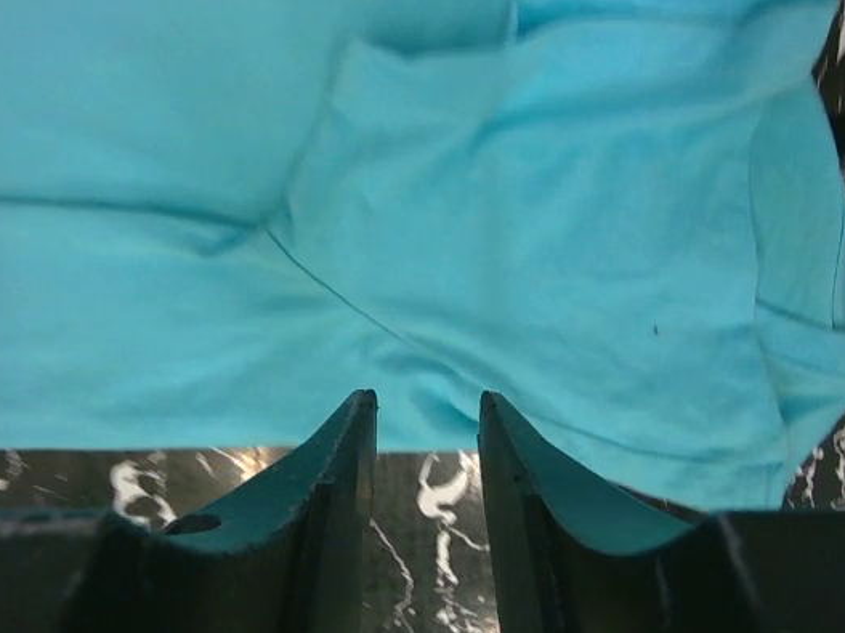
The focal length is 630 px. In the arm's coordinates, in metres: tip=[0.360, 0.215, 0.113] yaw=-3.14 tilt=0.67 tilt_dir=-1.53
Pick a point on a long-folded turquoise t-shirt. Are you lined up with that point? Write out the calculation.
Long-folded turquoise t-shirt: pixel (239, 181)
Going straight down, the gripper lands at: (436, 328)
Offset right in the image ≈ -0.072 m
Offset up in the image ≈ 0.055 m
Image right, in the arm's axes = (cos(yaw), sin(yaw)) = (cos(-3.14), sin(-3.14)) = (-1.000, -0.002)
Image up, in the arm's axes = (-sin(yaw), cos(yaw)) = (0.002, -1.000)
Move = offset right × image right + offset up × image up = -0.072 × (-1.000, -0.002) + 0.055 × (0.002, -1.000) = (0.072, -0.055) m
Goal = tip + move = (0.360, 0.215) + (0.072, -0.055) = (0.432, 0.160) m
Distance to move = √(0.072² + (-0.055)²) = 0.091 m
Lined up (within 0.02 m)? 0.091 ≥ 0.02, so no
